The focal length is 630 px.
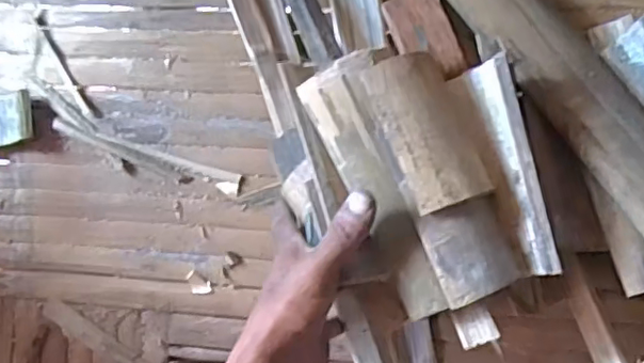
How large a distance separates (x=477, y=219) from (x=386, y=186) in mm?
62

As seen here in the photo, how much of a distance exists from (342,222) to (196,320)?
0.714ft

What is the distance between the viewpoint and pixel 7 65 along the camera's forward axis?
57.9 cm

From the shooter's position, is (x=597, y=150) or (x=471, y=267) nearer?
(x=471, y=267)

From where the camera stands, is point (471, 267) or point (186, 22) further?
point (186, 22)

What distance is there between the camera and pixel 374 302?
454 mm

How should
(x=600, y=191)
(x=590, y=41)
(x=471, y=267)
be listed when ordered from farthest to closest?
(x=590, y=41) → (x=600, y=191) → (x=471, y=267)

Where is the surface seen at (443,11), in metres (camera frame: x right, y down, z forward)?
(0.094, -0.132, 0.488)

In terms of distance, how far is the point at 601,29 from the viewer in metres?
0.50

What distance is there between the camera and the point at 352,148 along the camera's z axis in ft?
1.40

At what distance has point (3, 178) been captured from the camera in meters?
0.57

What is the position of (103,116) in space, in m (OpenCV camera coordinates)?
(-0.194, -0.057, 0.561)

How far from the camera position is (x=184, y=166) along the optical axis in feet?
1.80

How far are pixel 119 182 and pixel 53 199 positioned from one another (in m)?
0.06

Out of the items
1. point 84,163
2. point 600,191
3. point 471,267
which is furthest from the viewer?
point 84,163

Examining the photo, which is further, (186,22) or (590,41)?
(186,22)

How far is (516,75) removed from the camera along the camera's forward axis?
18.34 inches

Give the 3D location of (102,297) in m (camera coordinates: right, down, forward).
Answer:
(-0.192, 0.101, 0.552)

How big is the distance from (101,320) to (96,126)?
17.1 cm

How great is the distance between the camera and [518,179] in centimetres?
42.5

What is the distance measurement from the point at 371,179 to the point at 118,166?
248 mm

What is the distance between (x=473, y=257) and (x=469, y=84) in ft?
0.42

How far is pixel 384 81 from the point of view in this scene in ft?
1.37
